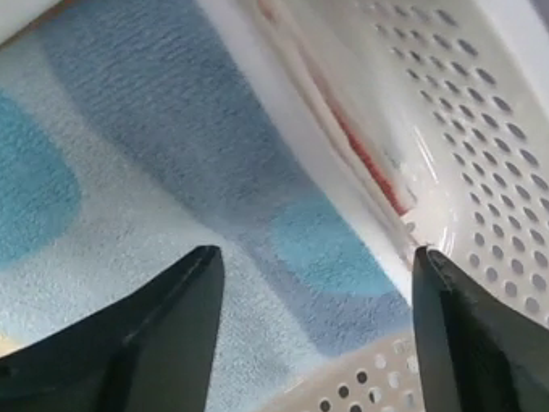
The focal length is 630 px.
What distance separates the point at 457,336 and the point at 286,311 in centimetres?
10.9

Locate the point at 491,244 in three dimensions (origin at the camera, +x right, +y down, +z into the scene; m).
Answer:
(0.094, 0.017, 0.269)

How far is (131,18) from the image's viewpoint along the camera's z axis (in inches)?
5.52

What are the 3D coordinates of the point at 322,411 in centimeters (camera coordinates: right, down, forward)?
(2.2, 9.4, 29.5)

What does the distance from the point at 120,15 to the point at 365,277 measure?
0.11 meters

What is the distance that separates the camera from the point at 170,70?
14.9cm

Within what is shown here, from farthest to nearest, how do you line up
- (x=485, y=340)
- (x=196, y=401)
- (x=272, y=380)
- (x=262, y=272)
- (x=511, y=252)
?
1. (x=511, y=252)
2. (x=272, y=380)
3. (x=262, y=272)
4. (x=196, y=401)
5. (x=485, y=340)

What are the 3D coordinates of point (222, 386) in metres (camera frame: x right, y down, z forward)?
(-0.017, 0.060, 0.213)

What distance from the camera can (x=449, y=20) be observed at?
0.564 feet

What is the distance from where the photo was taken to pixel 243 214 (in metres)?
0.18

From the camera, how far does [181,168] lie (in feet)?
0.55

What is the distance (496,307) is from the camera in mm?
102

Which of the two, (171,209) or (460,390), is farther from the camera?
(171,209)

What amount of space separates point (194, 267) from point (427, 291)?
0.05 meters

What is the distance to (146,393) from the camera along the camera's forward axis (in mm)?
89

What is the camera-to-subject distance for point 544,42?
158 mm

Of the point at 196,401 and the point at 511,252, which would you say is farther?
the point at 511,252

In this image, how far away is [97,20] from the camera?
0.457 ft

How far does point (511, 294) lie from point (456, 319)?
17.7cm

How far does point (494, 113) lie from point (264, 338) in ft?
0.34

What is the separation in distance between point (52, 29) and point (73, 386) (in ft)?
0.31

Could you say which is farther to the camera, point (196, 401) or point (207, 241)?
point (207, 241)

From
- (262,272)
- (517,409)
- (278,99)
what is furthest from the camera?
(262,272)
